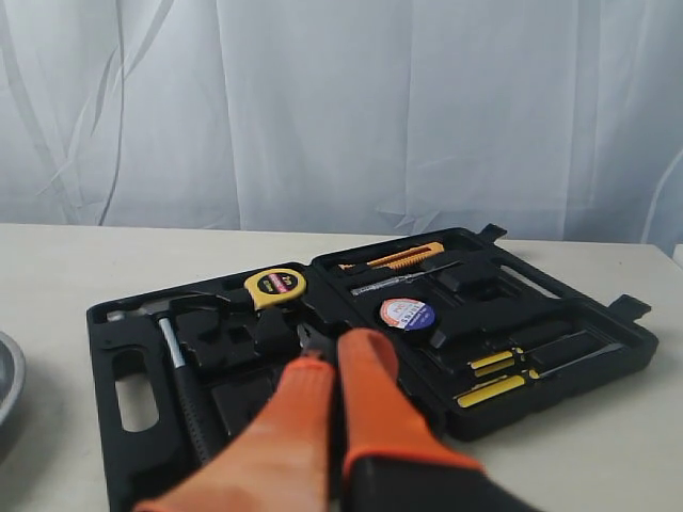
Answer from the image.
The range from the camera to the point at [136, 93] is 70 centimeters.
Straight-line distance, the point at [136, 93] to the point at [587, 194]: 62 centimeters.
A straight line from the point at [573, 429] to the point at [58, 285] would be 52 centimeters long.
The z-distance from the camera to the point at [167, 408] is 35 centimeters.
